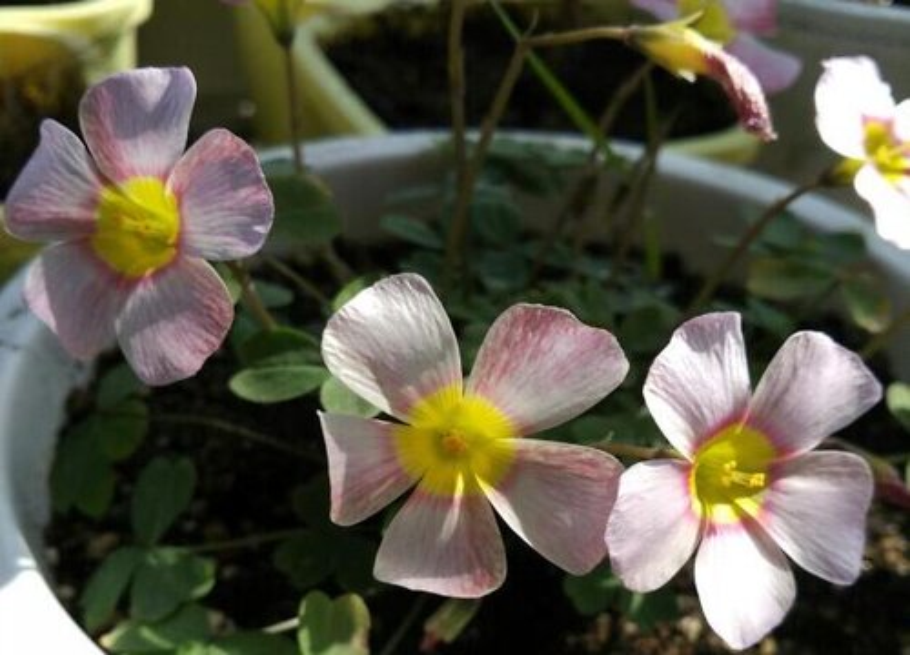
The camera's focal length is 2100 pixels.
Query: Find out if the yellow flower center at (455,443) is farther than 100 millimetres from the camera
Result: Yes
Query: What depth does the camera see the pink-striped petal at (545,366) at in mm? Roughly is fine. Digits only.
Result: 210
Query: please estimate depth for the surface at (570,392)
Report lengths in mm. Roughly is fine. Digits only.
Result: 210
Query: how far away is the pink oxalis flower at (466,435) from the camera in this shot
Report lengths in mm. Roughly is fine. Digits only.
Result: 216
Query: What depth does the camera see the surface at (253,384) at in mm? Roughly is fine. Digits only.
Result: 242
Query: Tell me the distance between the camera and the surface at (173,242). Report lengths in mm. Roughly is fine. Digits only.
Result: 223
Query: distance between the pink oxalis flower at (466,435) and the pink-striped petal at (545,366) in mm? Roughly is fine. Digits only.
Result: 12
